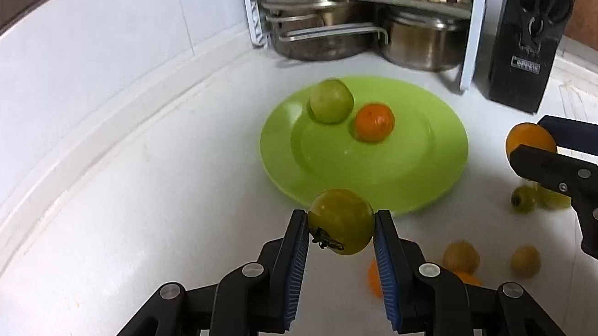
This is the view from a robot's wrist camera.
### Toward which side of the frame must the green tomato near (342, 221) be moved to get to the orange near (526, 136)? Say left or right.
right

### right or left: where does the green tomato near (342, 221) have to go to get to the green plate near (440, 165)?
right

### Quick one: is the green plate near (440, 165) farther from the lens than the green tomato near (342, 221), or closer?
farther

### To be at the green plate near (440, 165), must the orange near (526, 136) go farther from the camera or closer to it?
farther

